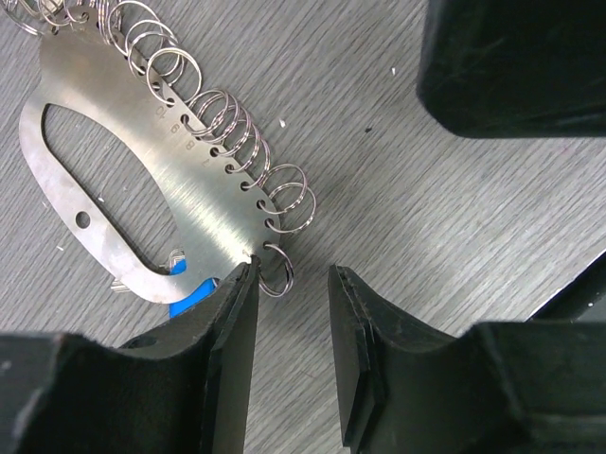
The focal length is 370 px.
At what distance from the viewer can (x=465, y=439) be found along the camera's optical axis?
0.130ft

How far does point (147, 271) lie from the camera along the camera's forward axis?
0.170m

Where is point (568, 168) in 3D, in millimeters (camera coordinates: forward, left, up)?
(138, -99, 23)

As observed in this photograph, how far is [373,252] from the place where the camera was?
0.154m

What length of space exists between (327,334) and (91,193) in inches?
5.06

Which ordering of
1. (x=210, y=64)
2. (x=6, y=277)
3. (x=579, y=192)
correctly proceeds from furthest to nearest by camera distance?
1. (x=6, y=277)
2. (x=210, y=64)
3. (x=579, y=192)

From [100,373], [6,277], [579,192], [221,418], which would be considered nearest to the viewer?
[100,373]

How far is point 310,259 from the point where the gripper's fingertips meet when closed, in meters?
0.013

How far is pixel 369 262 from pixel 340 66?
0.265 feet

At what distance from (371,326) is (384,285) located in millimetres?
74

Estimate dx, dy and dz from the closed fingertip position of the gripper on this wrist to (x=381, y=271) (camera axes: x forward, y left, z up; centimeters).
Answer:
(0.5, -3.5, 0.0)

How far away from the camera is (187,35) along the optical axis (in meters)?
0.160

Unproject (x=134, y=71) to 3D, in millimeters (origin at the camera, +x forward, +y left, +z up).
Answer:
(165, 76, 71)

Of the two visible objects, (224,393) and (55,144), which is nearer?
(224,393)

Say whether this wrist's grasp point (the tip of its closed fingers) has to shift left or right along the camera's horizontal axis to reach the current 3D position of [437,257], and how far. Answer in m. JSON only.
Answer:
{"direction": "right", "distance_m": 0.057}

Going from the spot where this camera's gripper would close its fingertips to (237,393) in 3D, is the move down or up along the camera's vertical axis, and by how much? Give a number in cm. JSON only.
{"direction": "down", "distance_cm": 2.4}

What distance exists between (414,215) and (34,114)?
18.3 centimetres

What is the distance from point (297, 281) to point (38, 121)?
147 millimetres

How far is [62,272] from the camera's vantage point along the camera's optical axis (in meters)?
0.183

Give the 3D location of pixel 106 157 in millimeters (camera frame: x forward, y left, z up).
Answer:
(173, 92, 33)

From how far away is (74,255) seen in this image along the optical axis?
0.181m

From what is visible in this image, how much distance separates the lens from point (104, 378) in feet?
0.123

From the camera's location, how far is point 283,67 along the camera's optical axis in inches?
6.05

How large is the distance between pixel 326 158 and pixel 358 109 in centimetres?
2.3

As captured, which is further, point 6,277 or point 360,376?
point 6,277

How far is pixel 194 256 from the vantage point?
16.8 cm
